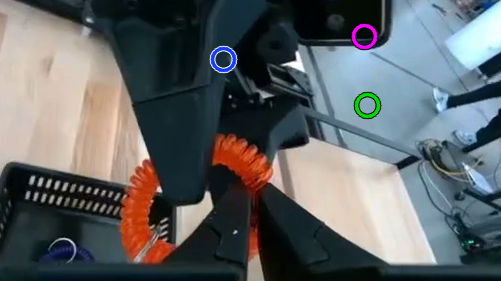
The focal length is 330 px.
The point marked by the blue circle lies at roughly 0.12 m from the camera.
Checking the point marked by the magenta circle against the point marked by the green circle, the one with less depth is the point marked by the magenta circle.
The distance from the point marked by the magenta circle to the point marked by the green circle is 3.13 m.
